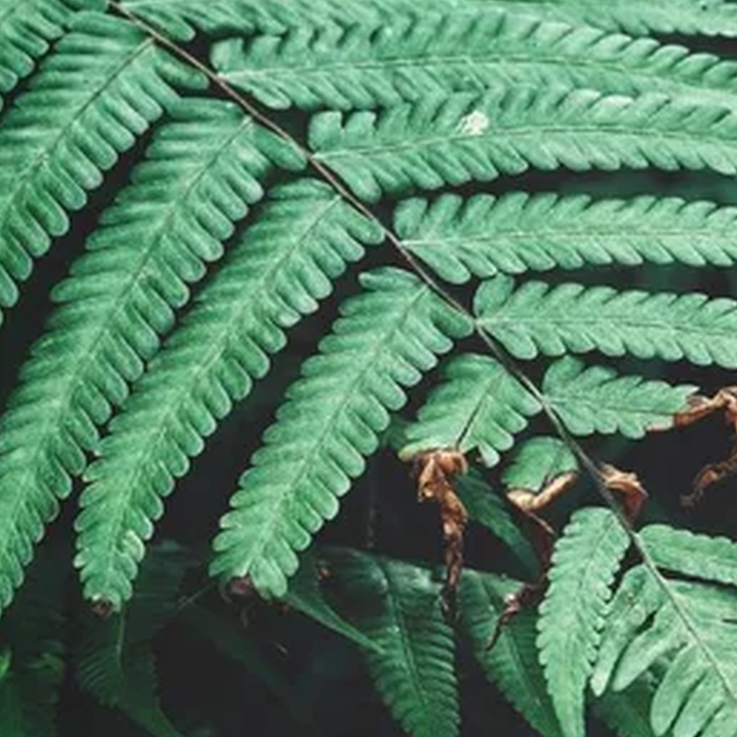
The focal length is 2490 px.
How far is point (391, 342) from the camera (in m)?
0.431
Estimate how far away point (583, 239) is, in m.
0.437
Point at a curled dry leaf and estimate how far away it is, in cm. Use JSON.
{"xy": [448, 509], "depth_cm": 43.4}
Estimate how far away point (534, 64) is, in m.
0.449
